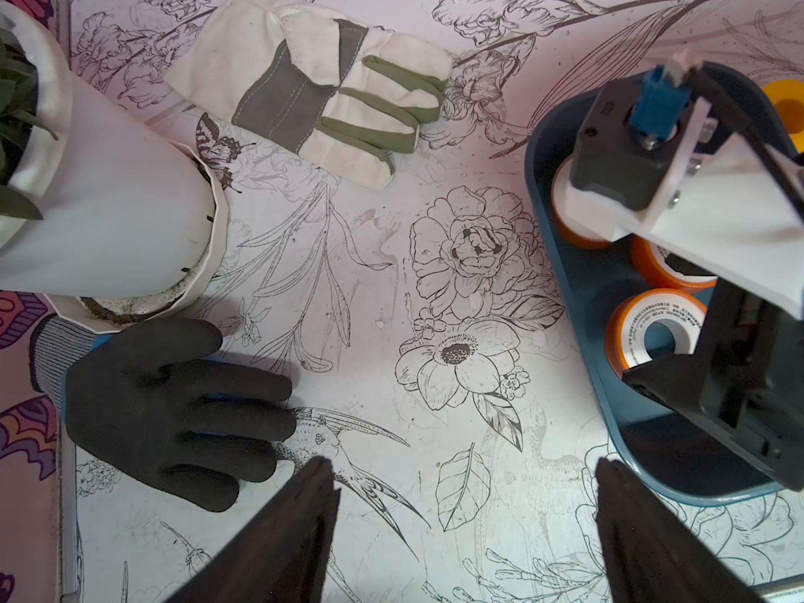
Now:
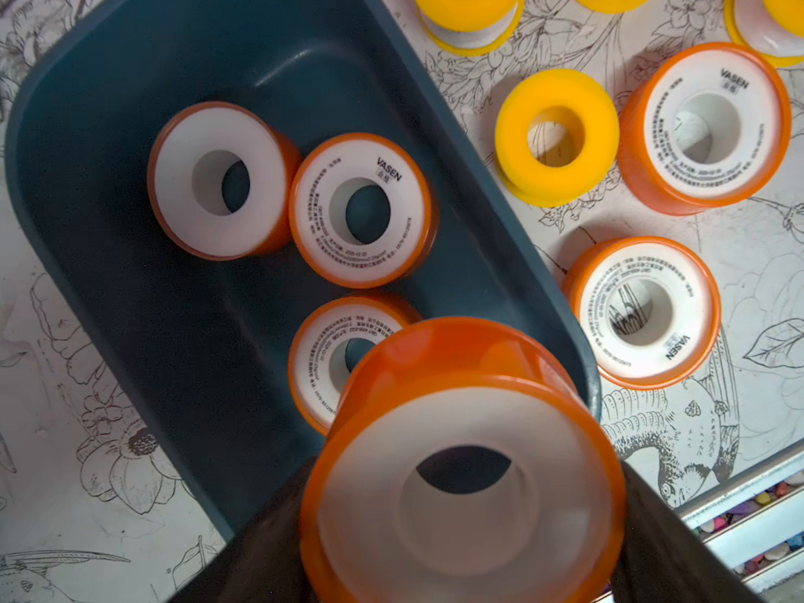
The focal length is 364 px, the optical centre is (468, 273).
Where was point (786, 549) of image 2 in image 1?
out of view
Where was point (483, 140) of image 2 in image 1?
hidden
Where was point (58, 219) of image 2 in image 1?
[534, 183]
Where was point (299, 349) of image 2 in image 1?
[626, 314]
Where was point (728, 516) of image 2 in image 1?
out of view
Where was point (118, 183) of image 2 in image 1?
[537, 176]
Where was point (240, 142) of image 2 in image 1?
hidden
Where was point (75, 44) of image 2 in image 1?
[585, 98]
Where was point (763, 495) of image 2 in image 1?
out of view
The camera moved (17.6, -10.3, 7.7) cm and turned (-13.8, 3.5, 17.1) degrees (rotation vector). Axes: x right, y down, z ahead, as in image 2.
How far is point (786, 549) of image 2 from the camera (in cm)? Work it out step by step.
Match in image 1: out of view, so can't triangulate
Depth ≈ 20.6 cm
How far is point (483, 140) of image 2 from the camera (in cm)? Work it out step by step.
Match in image 1: hidden, so can't triangulate
Depth ≈ 19.7 cm
